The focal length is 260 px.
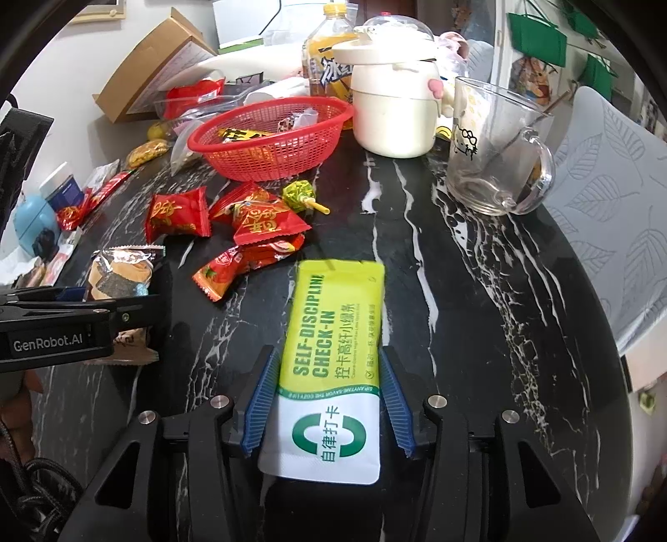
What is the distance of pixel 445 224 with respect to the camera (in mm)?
186

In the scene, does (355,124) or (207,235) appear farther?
(355,124)

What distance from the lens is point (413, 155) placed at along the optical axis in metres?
0.242

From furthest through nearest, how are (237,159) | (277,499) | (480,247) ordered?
1. (237,159)
2. (480,247)
3. (277,499)

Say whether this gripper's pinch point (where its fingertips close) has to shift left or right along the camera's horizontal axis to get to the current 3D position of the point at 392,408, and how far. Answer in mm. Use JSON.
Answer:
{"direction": "right", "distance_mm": 23}

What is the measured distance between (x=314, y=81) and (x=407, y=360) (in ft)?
1.090

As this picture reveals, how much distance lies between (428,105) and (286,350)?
0.250 meters

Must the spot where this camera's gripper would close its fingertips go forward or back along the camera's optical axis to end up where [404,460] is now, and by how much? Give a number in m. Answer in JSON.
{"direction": "back", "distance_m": 0.034}

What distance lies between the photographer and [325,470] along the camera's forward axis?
89mm

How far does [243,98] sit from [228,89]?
0.221ft

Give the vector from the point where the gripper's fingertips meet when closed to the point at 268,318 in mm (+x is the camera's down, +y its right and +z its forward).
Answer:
(-17, -36, 18)

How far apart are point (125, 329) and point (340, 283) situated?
0.125 metres

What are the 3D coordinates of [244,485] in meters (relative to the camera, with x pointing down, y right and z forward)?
(0.096, -0.040, 0.091)

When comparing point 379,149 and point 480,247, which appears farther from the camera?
point 379,149

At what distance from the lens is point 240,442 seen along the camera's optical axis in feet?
0.202

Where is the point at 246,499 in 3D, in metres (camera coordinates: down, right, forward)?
(0.103, -0.039, 0.086)

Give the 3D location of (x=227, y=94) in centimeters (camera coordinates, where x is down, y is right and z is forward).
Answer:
(-37.9, -20.0, 37.9)

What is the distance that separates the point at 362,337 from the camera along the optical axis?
0.125 metres

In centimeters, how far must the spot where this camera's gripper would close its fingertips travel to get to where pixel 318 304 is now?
2.8

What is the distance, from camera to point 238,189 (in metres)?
0.199

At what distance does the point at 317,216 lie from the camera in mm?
199

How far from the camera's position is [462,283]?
0.152 meters

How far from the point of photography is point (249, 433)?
0.068 m

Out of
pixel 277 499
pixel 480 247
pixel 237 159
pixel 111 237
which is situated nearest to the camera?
pixel 277 499

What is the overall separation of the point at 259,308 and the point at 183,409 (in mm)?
77

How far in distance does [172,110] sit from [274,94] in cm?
22.5

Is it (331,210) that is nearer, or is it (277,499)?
(277,499)
